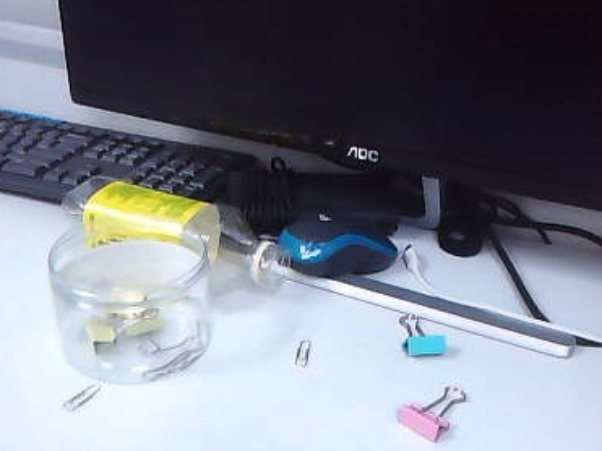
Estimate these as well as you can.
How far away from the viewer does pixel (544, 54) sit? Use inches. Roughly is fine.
About 18 inches.
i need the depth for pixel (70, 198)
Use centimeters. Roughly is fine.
It's 55 centimeters away.
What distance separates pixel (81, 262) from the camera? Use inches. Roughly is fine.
Depth: 19 inches.
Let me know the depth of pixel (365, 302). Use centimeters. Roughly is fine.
Approximately 54 centimeters.
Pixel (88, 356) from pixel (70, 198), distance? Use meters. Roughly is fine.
About 0.15 meters, straight-line.
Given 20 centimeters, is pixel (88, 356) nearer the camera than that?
No.
